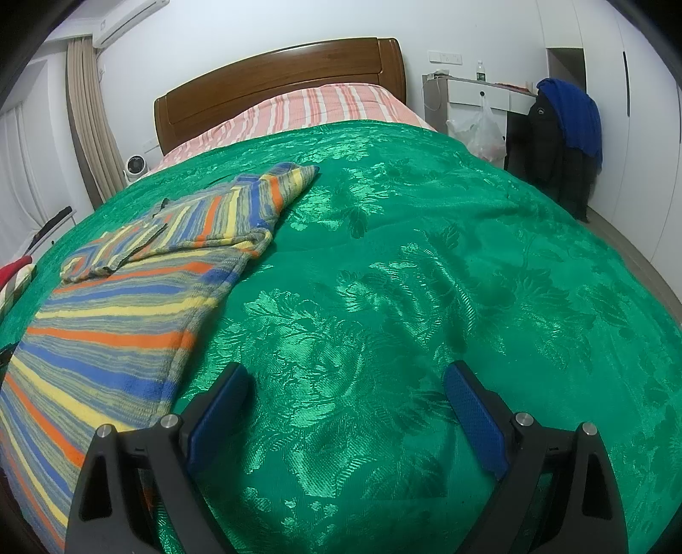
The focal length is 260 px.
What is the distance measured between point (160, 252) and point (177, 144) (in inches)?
77.10

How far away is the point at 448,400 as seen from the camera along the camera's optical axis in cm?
9.1

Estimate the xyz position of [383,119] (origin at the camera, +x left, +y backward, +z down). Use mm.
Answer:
(-178, -993, -786)

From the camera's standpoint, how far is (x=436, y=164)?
0.28 m

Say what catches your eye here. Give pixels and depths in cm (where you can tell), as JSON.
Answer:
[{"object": "green bedspread", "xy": [383, 277], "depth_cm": 14.1}, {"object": "wooden headboard", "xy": [277, 80], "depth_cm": 122.9}, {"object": "striped sweater", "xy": [115, 307]}]

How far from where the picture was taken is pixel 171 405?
9.2cm

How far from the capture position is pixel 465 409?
0.08 metres

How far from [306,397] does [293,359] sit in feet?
0.07

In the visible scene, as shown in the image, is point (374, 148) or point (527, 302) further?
point (374, 148)

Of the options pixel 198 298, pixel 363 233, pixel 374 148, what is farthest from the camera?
pixel 374 148

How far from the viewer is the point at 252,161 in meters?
0.48

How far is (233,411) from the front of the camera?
0.09 meters

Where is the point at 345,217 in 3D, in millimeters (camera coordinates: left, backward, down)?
(-1, -203, -59)

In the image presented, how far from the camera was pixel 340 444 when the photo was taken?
0.08 meters

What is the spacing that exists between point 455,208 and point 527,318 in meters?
0.10

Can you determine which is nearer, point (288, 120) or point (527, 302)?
point (527, 302)

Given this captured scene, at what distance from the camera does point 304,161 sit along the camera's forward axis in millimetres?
366

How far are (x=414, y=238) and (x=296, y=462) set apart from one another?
138 millimetres
